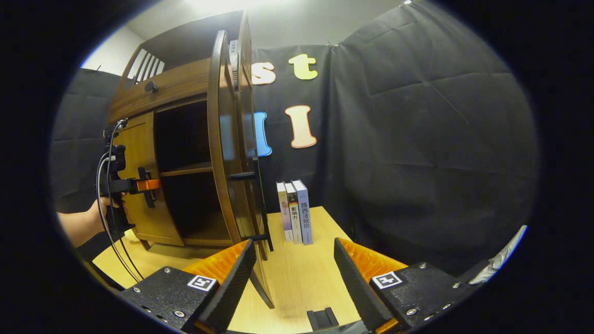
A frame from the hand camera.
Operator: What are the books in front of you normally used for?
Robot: Reading
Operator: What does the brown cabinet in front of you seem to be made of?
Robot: Wood
Operator: What's the depth to point (281, 105)? Reply in plain English.
Robot: Maybe 874 millimeters.
Operator: How far back from the lens is point (271, 105)? Reply in plain English.
Robot: Maybe 868 millimeters.
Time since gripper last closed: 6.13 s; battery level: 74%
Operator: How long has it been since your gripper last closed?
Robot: 6.13 s
Operator: From the camera, how far is point (367, 267)? Reply in plain English.
Robot: 82 millimeters from the camera.
Operator: How much further from the camera does the table at (302, 282) appear to be than point (191, 269)? Reply in plain English.
Robot: About 248 millimeters further away.
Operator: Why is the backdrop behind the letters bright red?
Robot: The backdrop behind the letters isn't red; it's black.
